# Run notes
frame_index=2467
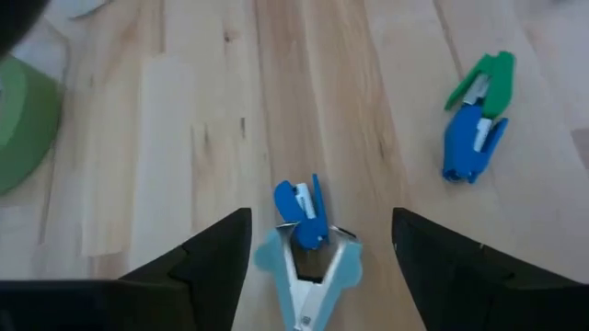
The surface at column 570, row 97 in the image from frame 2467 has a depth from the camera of 16.1 cm.
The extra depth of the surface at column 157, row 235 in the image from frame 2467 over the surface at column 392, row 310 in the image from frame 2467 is 3.9 cm.
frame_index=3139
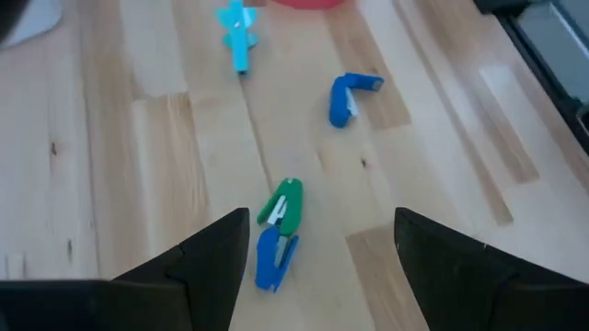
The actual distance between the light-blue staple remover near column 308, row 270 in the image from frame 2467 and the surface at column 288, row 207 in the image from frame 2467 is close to 3.6 cm.
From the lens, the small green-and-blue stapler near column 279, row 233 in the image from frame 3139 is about 19.5 cm away.
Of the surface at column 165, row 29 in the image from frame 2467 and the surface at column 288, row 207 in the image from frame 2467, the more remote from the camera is the surface at column 165, row 29 in the image from frame 2467.
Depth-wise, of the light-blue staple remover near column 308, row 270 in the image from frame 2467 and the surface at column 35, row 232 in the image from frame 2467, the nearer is the light-blue staple remover near column 308, row 270 in the image from frame 2467.
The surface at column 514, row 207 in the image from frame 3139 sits 23.4 cm from the camera.
